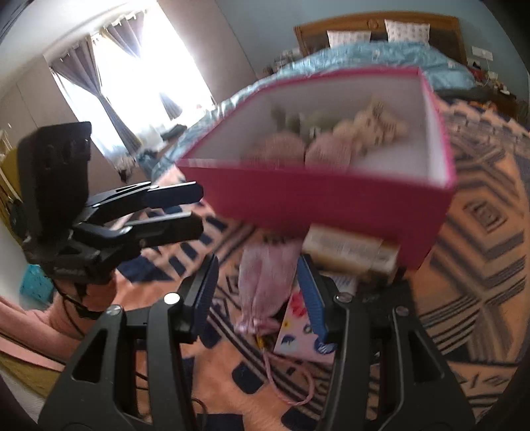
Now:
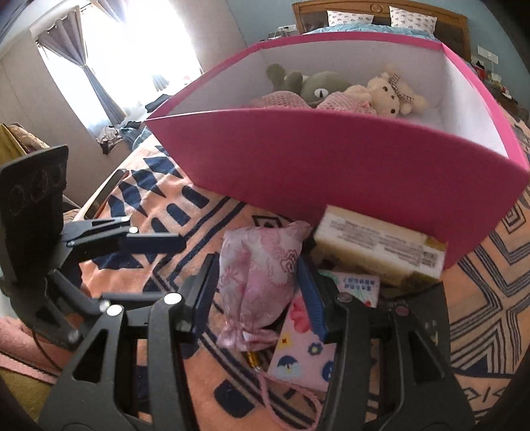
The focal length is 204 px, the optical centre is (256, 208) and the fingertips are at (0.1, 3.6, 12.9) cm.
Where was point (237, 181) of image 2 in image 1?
[250, 211]
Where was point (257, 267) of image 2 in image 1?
[265, 273]
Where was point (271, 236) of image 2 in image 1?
[276, 251]
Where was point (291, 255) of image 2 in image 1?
[290, 263]
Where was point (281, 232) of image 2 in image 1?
[283, 248]
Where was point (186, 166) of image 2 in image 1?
[210, 200]
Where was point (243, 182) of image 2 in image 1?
[255, 211]
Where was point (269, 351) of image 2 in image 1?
[274, 335]
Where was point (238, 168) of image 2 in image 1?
[250, 201]
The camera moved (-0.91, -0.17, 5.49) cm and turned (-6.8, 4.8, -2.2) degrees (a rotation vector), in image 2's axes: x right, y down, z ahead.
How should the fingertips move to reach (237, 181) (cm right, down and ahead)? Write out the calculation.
Same point in image 1: (250, 211)
Lens distortion: small
Without the rotation = (250, 211) rotated by (6.8, -4.8, 2.2) degrees = (233, 186)
Parallax in y = 186 − 181 = 5 px, too small to triangulate
Depth by eye ≈ 17.1 cm
Right of the camera = (x − centre x) × depth / focal length = (237 − 256) × 17.1 / 204 = -1.6 cm
Down from the camera = (y − centre y) × depth / focal length = (181 − 208) × 17.1 / 204 = -2.3 cm
From the fingertips = (right, down, depth) − fingertips = (-1.6, -2.3, 17.1) − (0.1, 3.6, 12.9) = (-1.7, -5.9, 4.2) cm
Would the fingertips close on that exact spot? no
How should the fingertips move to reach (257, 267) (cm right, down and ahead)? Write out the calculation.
Same point in image 1: (265, 273)
Lens distortion: small
Without the rotation = (265, 273) rotated by (6.8, -4.8, 2.2) degrees = (246, 247)
Parallax in y = 247 − 267 = -20 px
Pixels from centre = 247 − 208 = 39 px
Depth = (focal length × move down − pixels from centre × move ahead) / parallax = (204 × (-0.17) − 39 × 5.49) / (-20) = (-34.68 − 214.11) / (-20) = -248.79 / (-20) = 12.4 cm
Right of the camera = (x − centre x) × depth / focal length = (257 − 256) × 12.4 / 204 = 0.1 cm
Down from the camera = (y − centre y) × depth / focal length = (267 − 208) × 12.4 / 204 = 3.6 cm
From the fingertips = (right, down, depth) − fingertips = (0.1, 3.6, 12.4) − (0.1, 3.6, 12.9) = (0.0, 0.0, -0.5) cm
Would the fingertips close on that exact spot? yes
